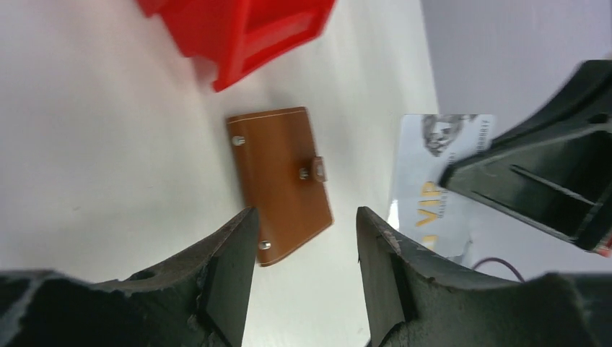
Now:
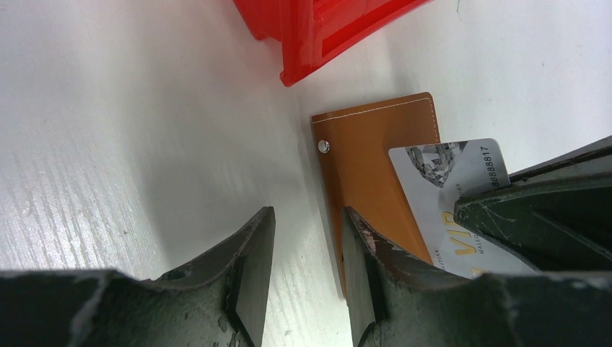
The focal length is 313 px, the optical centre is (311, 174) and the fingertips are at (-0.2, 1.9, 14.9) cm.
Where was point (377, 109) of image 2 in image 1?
[272, 115]
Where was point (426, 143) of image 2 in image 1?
[306, 142]
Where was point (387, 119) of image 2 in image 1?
[279, 123]
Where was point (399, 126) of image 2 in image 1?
[288, 129]
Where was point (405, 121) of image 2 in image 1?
[292, 126]
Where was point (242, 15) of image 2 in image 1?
[173, 37]
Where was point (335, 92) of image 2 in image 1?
[240, 100]
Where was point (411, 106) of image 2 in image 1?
[295, 115]
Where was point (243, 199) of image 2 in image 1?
[178, 181]
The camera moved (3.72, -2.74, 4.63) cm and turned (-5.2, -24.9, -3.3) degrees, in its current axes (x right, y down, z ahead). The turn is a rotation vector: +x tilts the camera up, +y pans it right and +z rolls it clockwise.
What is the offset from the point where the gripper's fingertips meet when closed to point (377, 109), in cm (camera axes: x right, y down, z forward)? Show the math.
Same point in image 1: (272, 115)
Lens distortion: small
Without the rotation = (272, 115) rotated by (5.2, 24.9, 3.3) degrees = (417, 83)
Parallax in x = 417 − 377 = 40 px
Pixels from centre = 417 − 311 = 106 px
Depth = (focal length × move right − pixels from centre × move ahead) / parallax = (313 × 3.72 − 106 × 4.63) / 40 = (1164.36 − 490.78) / 40 = 673.58 / 40 = 16.8 cm
Right of the camera = (x − centre x) × depth / focal length = (377 − 311) × 16.8 / 313 = 3.5 cm
Down from the camera = (y − centre y) × depth / focal length = (109 − 174) × 16.8 / 313 = -3.5 cm
From the fingertips = (right, down, depth) − fingertips = (3.5, -3.5, 16.8) − (-0.2, 1.9, 14.9) = (3.7, -5.4, 1.9) cm
Between the fingers? no
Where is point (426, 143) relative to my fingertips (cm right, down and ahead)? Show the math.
Same point in image 1: (306, 142)
Lens distortion: small
Without the rotation = (306, 142) rotated by (5.2, 24.9, 3.3) degrees = (454, 112)
Parallax in y = 112 − 143 = -31 px
Pixels from centre = 112 − 174 = -62 px
Depth = (focal length × move down − pixels from centre × move ahead) / parallax = (313 × (-2.74) − (-62) × 4.63) / (-31) = (-857.62 − (-287.06)) / (-31) = -570.56 / (-31) = 18.4 cm
Right of the camera = (x − centre x) × depth / focal length = (426 − 311) × 18.4 / 313 = 6.8 cm
Down from the camera = (y − centre y) × depth / focal length = (143 − 174) × 18.4 / 313 = -1.8 cm
From the fingertips = (right, down, depth) − fingertips = (6.8, -1.8, 18.4) − (-0.2, 1.9, 14.9) = (7.0, -3.7, 3.5) cm
Between the fingers? no
